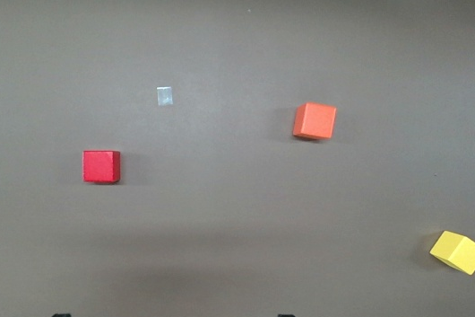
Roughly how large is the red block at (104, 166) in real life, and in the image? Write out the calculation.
Physical size ≈ 5.7 cm
Edges: (82, 166), (119, 166)
Size in the image = 119 - 82 = 37 px
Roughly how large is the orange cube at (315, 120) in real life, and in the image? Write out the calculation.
Physical size ≈ 5.8 cm
Edges: (296, 117), (333, 123)
Size in the image = √((333 - 296)² + (123 - 117)²) = 37 px
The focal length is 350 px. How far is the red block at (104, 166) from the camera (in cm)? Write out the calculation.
Depth = focal length × physical size / size in the image = 350 × 5.7 / 37 = 53.9 cm
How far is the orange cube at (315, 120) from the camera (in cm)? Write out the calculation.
Depth = focal length × physical size / size in the image = 350 × 5.8 / 37 = 54.9 cm
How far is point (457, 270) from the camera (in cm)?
63.2
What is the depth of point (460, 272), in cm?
63.2
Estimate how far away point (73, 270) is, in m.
0.609
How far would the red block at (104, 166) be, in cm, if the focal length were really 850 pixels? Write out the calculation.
Depth = focal length × physical size / size in the image = 850 × 5.7 / 37 = 130.9 cm
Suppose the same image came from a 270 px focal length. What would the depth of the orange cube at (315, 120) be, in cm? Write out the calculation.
Depth = focal length × physical size / size in the image = 270 × 5.8 / 37 = 42.3 cm
